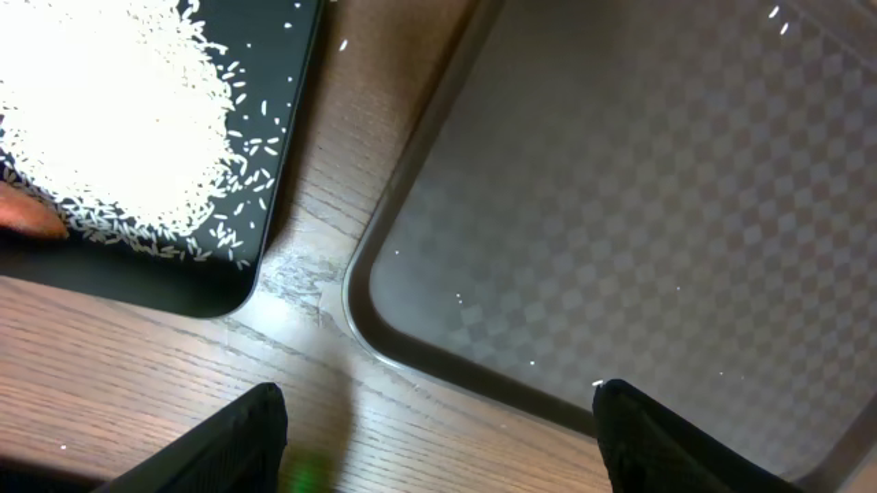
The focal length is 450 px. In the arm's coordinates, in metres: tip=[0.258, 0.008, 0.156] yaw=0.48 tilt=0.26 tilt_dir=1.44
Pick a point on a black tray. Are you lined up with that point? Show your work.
Black tray: at (189, 288)
Going straight down, the gripper lands at: (396, 235)
Offset right in the picture ≈ -0.110 m
Offset up in the picture ≈ -0.023 m
Picture right, in the arm's axes = (cos(yaw), sin(yaw)) = (cos(0.48), sin(0.48)) = (0.887, 0.462)
Picture up, in the arm's axes = (-sin(yaw), cos(yaw)) = (-0.462, 0.887)
Move = offset right · picture right + offset up · picture up = -0.110 · (0.887, 0.462) + (-0.023) · (-0.462, 0.887) = (-0.087, -0.071) m
Goal = tip + move = (0.258, 0.008) + (-0.087, -0.071) = (0.171, -0.063) m
Distance to move = √((-0.087)² + (-0.071)²) = 0.112 m
Lined up (within 0.02 m)? 0.112 ≥ 0.02, so no
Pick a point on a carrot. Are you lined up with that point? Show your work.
Carrot: at (29, 218)
Going straight down, the gripper lands at: (396, 235)
Offset right in the picture ≈ -0.180 m
Offset up in the picture ≈ 0.016 m
Picture right, in the arm's axes = (cos(yaw), sin(yaw)) = (cos(0.48), sin(0.48)) = (0.887, 0.462)
Picture up, in the arm's axes = (-sin(yaw), cos(yaw)) = (-0.462, 0.887)
Move = offset right · picture right + offset up · picture up = -0.180 · (0.887, 0.462) + 0.016 · (-0.462, 0.887) = (-0.167, -0.069) m
Goal = tip + move = (0.258, 0.008) + (-0.167, -0.069) = (0.091, -0.061) m
Distance to move = √((-0.167)² + (-0.069)²) = 0.181 m
Lined up (within 0.02 m)? 0.181 ≥ 0.02, so no
